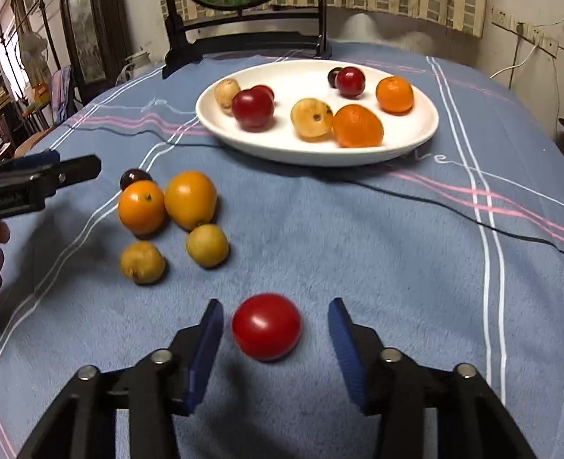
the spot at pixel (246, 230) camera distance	17 centimetres.
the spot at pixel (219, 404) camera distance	10 centimetres.
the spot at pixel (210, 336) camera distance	9 centimetres.
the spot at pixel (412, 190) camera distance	18 centimetres.
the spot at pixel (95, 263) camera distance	16 centimetres.
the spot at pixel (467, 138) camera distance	23 centimetres.
